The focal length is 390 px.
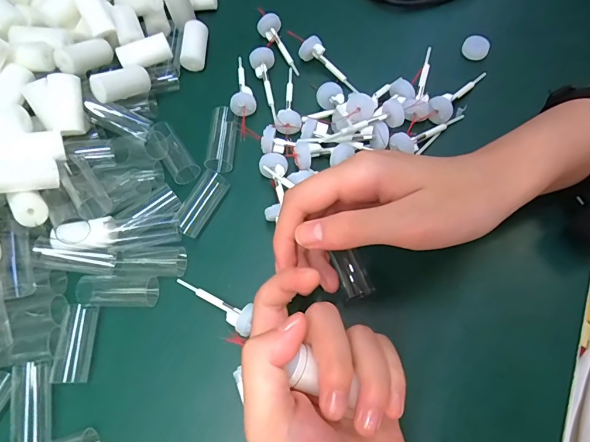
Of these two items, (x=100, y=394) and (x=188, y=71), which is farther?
(x=188, y=71)

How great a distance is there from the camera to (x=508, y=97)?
32.5 cm

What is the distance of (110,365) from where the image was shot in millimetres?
261

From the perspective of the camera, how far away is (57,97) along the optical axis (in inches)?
11.06

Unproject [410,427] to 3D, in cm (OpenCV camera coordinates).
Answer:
(6.9, 12.4, 23.5)

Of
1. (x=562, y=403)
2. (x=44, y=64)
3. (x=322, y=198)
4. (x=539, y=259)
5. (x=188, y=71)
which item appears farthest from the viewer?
(x=188, y=71)

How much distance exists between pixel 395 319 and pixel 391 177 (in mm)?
114

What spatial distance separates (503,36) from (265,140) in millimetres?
228

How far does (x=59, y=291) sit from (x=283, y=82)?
0.233 metres

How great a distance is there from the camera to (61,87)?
0.921 feet

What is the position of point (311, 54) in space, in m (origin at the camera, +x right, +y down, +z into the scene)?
(0.014, -0.142, 0.333)

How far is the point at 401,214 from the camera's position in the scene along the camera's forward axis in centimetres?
18.3

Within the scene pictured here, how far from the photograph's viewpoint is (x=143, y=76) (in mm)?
307

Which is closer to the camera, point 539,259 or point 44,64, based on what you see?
point 539,259

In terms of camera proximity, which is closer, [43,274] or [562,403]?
[562,403]

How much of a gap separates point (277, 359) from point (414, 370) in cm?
12.7

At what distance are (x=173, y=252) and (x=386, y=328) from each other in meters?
0.155

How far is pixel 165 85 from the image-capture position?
0.334 meters

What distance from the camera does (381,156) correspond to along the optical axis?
0.194 metres

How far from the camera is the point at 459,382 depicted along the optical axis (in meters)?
0.245

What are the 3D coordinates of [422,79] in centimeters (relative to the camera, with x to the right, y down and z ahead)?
(10.2, -11.3, 31.0)

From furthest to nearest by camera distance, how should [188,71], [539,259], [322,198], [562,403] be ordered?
[188,71] > [539,259] > [562,403] > [322,198]

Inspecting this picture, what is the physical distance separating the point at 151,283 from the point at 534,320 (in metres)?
0.256
